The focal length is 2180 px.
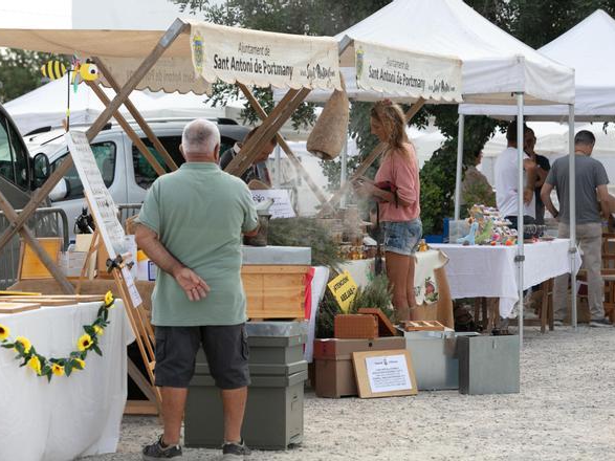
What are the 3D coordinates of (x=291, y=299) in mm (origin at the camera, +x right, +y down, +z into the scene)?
(-88, 385, 12224)

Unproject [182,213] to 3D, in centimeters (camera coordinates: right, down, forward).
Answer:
(-56, -8, 987)

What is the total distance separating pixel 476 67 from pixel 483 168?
3383 centimetres

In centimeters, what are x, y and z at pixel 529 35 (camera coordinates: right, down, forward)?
(307, -270, 3015)

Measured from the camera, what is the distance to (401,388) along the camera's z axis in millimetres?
14316

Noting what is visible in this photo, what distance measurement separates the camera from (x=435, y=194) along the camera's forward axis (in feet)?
83.2

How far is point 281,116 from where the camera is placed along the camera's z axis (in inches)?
619

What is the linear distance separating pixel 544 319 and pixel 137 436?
9950 millimetres

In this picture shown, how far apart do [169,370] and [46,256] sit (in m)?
2.50

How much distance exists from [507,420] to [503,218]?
23.8ft

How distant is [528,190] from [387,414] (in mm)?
9669

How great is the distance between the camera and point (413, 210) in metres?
15.9

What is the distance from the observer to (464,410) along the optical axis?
13385 mm

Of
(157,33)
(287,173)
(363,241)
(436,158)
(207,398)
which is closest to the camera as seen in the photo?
(207,398)

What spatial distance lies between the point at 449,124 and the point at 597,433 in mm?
17173

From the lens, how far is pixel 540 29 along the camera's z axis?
30205mm

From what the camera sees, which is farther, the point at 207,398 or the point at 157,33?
the point at 157,33

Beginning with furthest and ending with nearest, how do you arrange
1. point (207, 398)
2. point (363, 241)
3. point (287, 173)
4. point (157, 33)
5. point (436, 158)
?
point (436, 158) → point (287, 173) → point (363, 241) → point (157, 33) → point (207, 398)

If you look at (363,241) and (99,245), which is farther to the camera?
(363,241)

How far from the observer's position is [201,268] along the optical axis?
9.89 meters

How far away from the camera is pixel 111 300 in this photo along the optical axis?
10.9 m

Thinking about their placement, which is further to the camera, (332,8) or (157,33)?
(332,8)

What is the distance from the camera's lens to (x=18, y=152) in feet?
60.1
